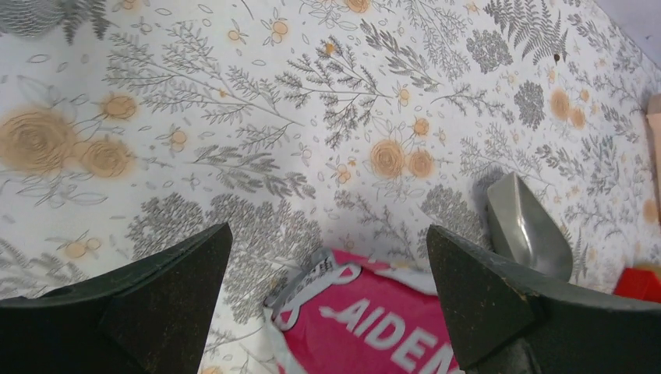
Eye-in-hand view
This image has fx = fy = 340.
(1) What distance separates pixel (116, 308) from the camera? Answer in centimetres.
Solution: 7.2
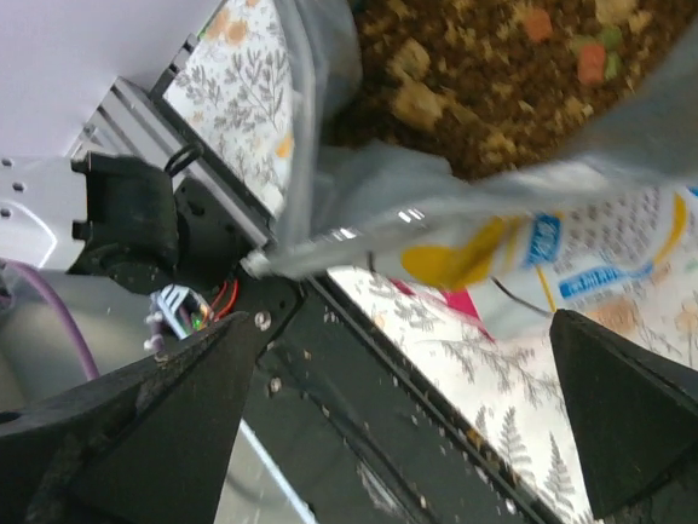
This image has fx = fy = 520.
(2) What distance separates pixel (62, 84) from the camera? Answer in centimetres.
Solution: 63.0
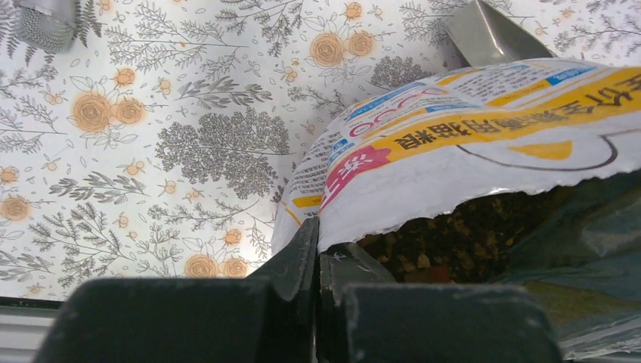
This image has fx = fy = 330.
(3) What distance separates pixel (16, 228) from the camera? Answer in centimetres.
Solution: 37.3
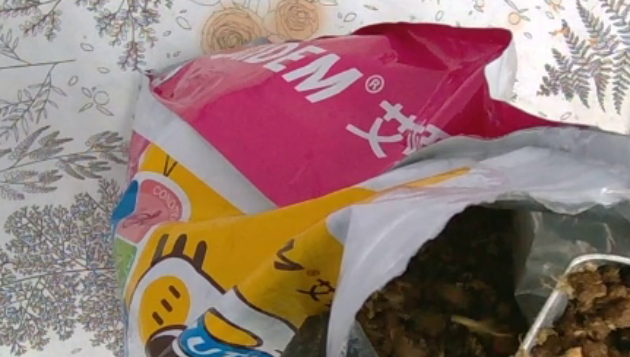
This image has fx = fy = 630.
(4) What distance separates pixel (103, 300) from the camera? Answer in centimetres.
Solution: 36.9
